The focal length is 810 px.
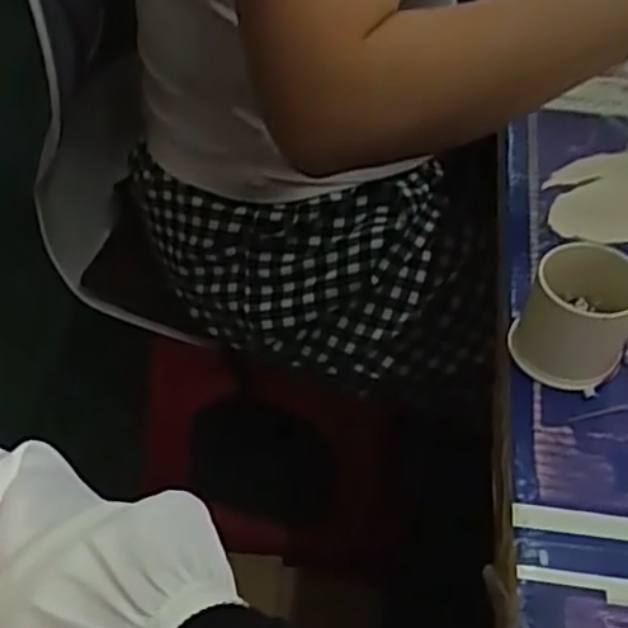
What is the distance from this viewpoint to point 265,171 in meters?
0.646

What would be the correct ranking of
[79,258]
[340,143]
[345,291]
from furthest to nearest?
[79,258] > [345,291] > [340,143]

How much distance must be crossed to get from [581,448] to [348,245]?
1.027 feet

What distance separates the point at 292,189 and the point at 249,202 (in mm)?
36

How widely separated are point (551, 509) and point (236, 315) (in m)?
0.365

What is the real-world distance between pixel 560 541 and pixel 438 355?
0.341 metres

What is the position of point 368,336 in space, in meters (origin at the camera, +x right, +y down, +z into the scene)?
(0.045, 0.021, 0.677)

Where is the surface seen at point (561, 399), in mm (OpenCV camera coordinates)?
(123, 43, 406)

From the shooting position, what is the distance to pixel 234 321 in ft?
2.228

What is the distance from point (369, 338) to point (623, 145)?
23.3 cm

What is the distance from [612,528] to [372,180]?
0.384 metres

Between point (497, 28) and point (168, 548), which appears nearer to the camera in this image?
point (168, 548)

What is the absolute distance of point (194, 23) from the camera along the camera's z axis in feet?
2.082

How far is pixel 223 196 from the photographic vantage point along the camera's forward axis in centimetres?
66.0

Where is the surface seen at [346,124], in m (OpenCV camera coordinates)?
(0.019, -0.111, 0.515)

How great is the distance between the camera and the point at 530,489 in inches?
14.55

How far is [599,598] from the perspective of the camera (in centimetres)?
33.1

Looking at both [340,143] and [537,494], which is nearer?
[537,494]

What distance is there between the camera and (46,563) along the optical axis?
0.270 metres

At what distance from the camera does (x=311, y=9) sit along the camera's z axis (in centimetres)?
65.5

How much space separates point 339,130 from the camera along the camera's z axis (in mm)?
520

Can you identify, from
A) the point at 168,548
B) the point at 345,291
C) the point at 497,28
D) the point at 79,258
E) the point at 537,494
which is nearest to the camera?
the point at 168,548

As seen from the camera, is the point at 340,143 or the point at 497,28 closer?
the point at 497,28
